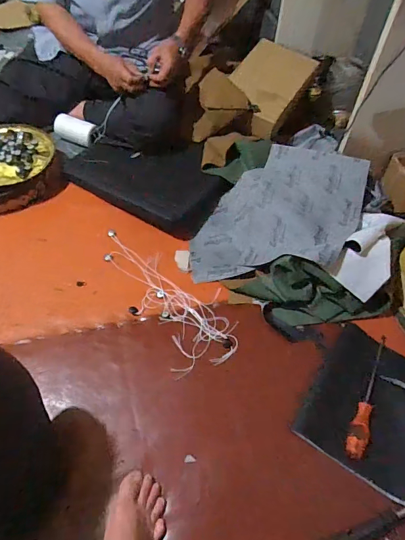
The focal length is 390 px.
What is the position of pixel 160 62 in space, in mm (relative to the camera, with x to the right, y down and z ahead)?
(-108, -531, 985)

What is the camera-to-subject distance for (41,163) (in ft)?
3.337

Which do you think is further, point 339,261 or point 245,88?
point 245,88

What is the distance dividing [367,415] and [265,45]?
98.3cm

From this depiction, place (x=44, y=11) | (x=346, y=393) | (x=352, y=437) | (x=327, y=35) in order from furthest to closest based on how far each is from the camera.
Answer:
(x=327, y=35)
(x=44, y=11)
(x=346, y=393)
(x=352, y=437)

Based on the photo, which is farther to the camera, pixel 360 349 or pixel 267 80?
pixel 267 80

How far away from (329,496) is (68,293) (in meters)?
0.659

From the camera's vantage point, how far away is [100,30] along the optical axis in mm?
1041

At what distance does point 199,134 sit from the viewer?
3.523 feet

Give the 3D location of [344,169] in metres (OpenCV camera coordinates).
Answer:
(0.329, -0.234, 0.896)

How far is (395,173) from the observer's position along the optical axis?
0.975m

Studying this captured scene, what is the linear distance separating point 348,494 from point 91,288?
0.653m

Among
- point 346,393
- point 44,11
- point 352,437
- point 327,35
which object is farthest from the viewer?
point 327,35

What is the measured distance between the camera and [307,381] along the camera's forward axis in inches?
30.88

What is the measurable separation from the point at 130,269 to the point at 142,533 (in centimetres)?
52.9

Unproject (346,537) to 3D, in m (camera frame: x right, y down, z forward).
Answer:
(0.233, 0.432, 0.622)

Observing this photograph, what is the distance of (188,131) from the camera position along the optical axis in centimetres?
113.5

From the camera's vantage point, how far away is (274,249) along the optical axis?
89.0 centimetres

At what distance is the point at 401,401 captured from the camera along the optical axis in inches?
28.42

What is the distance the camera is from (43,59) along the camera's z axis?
42.44 inches

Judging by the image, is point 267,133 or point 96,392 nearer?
point 96,392

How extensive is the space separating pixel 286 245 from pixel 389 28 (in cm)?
46.0

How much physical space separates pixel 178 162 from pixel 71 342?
557mm
